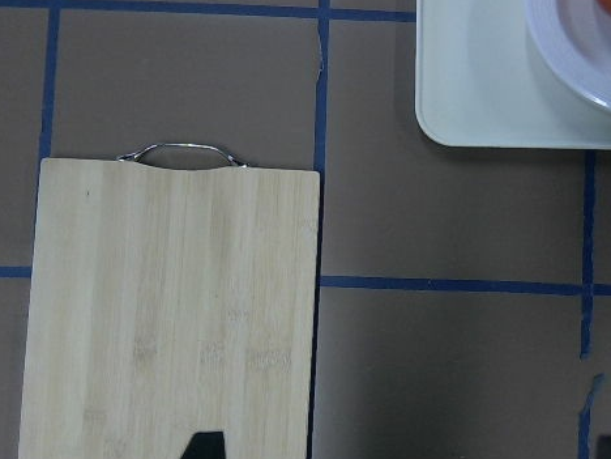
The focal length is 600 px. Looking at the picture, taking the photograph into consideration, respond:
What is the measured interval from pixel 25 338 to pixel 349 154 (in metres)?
0.324

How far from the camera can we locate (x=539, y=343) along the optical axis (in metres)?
0.511

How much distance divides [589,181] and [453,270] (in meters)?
0.144

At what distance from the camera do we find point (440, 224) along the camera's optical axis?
526mm

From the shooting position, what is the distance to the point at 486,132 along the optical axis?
0.527 metres

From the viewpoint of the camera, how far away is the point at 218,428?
1.698 ft

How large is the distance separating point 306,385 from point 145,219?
0.200 metres

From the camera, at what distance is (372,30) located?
54.3 cm

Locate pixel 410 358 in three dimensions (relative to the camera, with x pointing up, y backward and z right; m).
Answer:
(-0.113, -0.519, 0.092)

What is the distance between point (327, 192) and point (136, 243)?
17.1cm

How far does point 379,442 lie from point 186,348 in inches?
7.31

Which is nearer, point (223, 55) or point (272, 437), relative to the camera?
point (272, 437)

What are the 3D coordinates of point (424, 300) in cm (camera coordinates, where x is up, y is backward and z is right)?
(-6.2, -52.2, 10.5)

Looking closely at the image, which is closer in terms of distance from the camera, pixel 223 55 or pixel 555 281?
pixel 555 281

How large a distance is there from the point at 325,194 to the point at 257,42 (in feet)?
0.488

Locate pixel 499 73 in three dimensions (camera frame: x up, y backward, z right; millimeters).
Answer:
(138, -531, 173)

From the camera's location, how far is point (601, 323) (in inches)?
19.99

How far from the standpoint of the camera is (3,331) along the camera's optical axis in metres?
0.542

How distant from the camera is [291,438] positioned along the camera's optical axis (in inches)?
20.21

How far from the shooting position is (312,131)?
0.539 m
